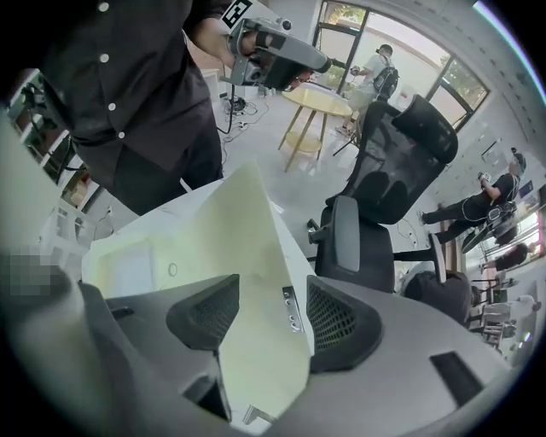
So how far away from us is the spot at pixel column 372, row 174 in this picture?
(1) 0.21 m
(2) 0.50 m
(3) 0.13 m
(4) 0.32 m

(2) 0.50 m

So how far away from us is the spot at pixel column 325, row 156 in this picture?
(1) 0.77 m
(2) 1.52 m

(2) 1.52 m

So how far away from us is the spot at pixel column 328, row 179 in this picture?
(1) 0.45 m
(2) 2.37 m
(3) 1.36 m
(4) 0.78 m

(3) 1.36 m

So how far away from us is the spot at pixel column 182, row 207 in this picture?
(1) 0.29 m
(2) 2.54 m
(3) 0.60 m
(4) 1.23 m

(1) 0.29 m

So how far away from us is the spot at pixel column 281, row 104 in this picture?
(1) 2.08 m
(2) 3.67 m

(1) 2.08 m

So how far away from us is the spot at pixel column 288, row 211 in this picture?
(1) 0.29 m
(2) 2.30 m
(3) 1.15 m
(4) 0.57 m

(3) 1.15 m

